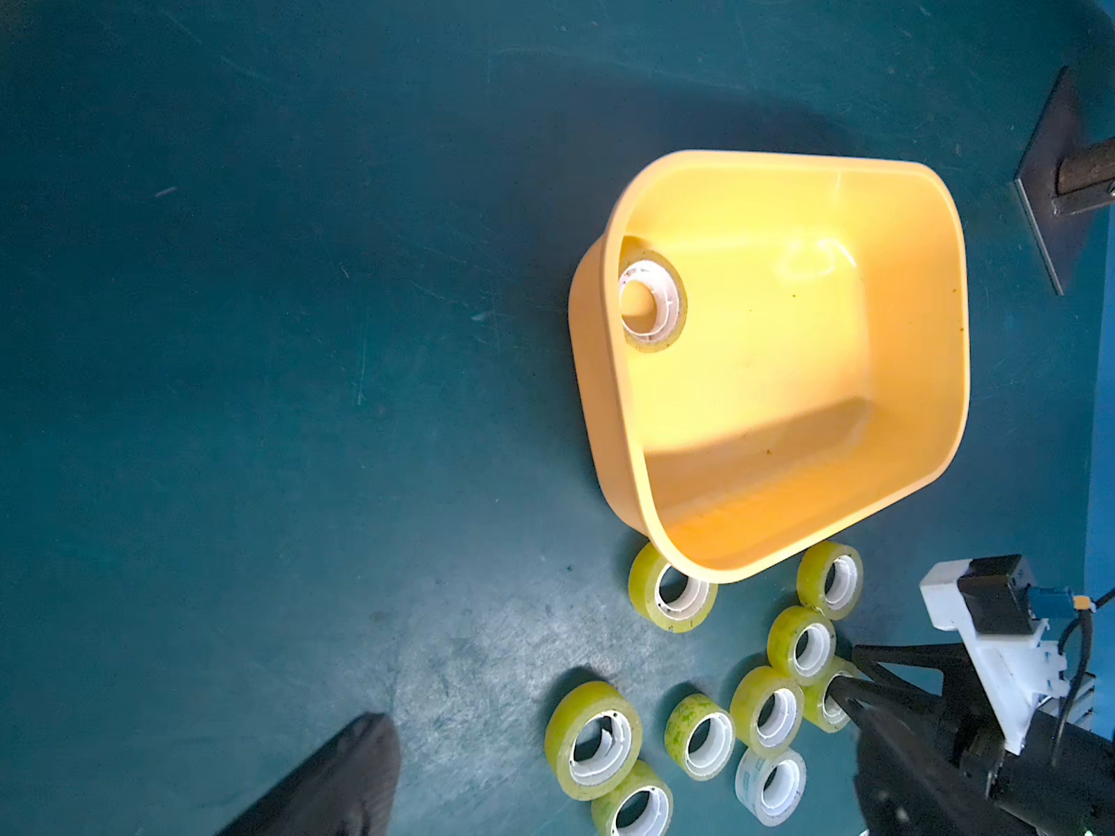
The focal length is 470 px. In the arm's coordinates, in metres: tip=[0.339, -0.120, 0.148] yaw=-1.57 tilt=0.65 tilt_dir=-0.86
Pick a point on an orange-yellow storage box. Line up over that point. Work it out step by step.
Orange-yellow storage box: pixel (957, 325)
Spot straight below the gripper: (478, 545)
Gap right in the image ~ 0.265 m
Gap up in the image ~ 0.105 m
Image right, in the arm's axes = (cos(yaw), sin(yaw)) = (cos(-1.57), sin(-1.57)) = (0.001, -1.000)
Image up, in the arm's axes = (-sin(yaw), cos(yaw)) = (1.000, 0.001)
Move = gap right * image right + gap up * image up = 0.265 * (0.001, -1.000) + 0.105 * (1.000, 0.001) = (0.105, -0.265) m
Target = tip + move = (0.339, -0.120) + (0.105, -0.265) = (0.444, -0.385) m
Distance to move = sqrt(0.105**2 + (-0.265)**2) = 0.285 m
Already lined up (within 0.02 m)? 0.285 >= 0.02, so no
